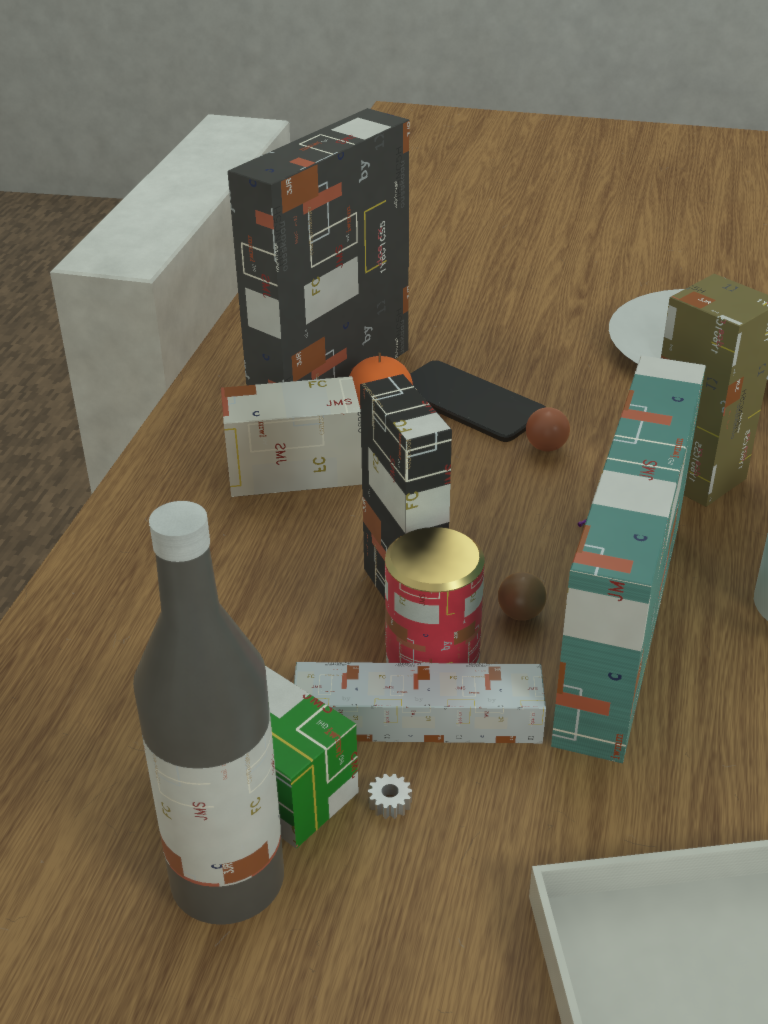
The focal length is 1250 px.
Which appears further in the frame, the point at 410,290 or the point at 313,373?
the point at 410,290

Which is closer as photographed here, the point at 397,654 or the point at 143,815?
the point at 143,815

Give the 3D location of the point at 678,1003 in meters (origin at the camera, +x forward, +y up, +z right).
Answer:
(0.752, -0.297, 0.178)

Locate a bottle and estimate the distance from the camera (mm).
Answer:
(207, 735), 695 mm

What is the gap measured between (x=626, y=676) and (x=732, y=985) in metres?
0.20

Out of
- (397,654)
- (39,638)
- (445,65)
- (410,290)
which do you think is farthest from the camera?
(445,65)

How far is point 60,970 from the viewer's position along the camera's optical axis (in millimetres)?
776

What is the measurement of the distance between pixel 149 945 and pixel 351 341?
2.230 feet

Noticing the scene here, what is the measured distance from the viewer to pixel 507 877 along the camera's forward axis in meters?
0.83

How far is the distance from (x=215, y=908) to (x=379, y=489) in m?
0.35

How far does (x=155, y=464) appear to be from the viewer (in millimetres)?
1210

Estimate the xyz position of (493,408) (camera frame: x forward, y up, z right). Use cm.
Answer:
(126.9, 10.5, 11.2)

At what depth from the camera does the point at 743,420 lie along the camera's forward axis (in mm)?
1120

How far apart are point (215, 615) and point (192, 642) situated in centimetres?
1.9

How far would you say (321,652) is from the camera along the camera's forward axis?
1.00m

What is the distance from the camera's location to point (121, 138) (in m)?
3.88

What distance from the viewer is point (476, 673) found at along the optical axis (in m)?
0.93

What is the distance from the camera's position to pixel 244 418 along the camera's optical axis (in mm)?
1122
